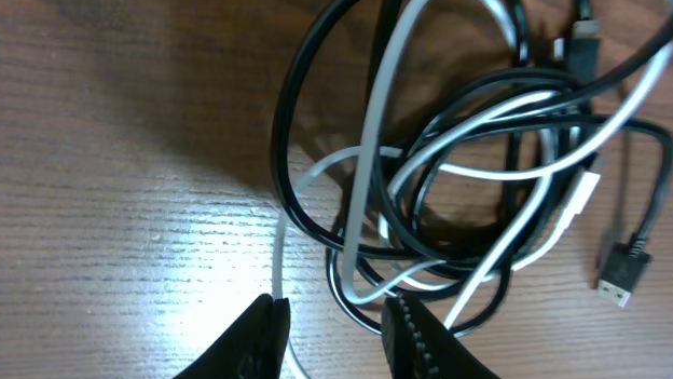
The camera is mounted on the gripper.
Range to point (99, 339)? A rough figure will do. 13 cm
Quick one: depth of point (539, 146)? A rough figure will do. 14 cm
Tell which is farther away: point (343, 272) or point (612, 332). point (612, 332)
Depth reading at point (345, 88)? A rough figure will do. 12 cm
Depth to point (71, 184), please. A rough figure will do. 11 cm
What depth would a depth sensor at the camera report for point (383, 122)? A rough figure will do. 12 cm
